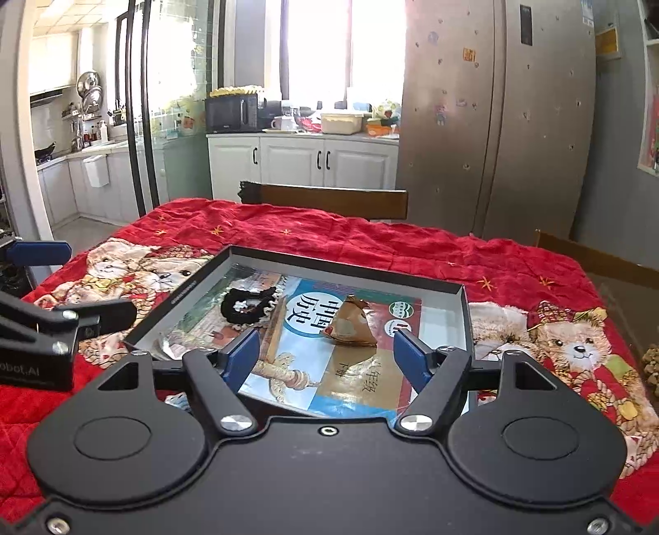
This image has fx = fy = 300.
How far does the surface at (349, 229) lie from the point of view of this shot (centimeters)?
55.8 cm
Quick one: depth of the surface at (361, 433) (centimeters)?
5.4 cm
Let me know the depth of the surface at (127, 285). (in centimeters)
38.6 cm
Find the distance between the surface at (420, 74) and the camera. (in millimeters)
1082 mm
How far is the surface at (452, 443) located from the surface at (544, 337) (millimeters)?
359 mm
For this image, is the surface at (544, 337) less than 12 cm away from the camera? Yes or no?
no
